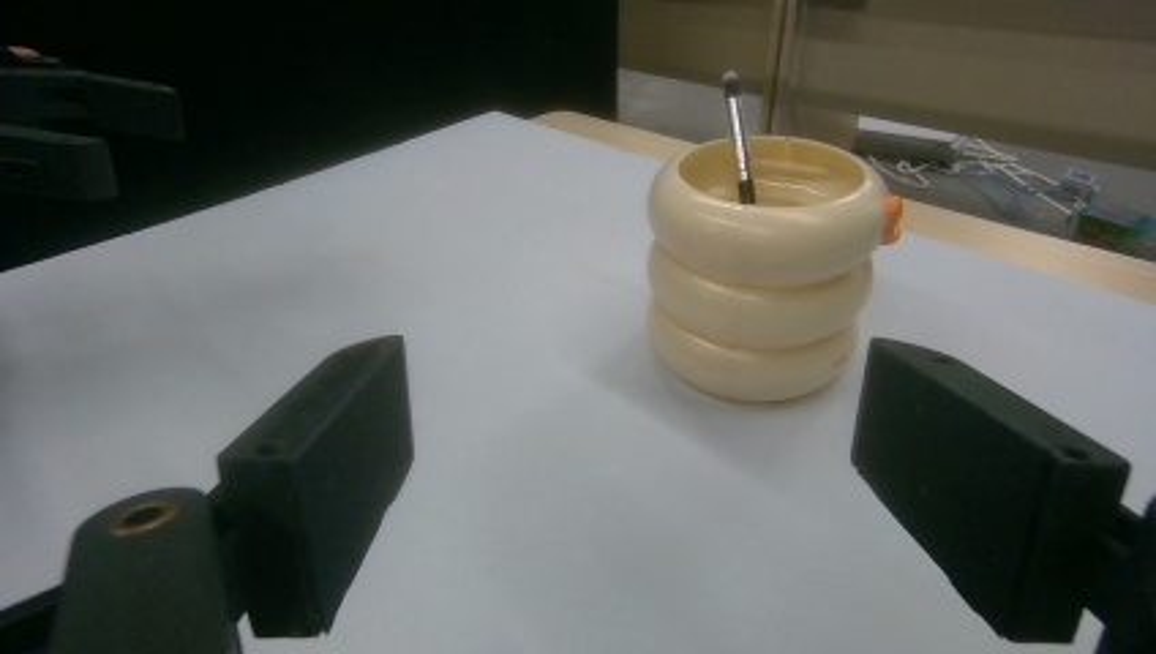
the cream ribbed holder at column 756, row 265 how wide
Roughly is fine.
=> Just about 9 centimetres.
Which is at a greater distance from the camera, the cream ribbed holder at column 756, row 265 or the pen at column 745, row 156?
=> The pen is more distant.
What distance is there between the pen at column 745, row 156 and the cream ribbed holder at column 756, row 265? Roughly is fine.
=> It's about 7 centimetres.
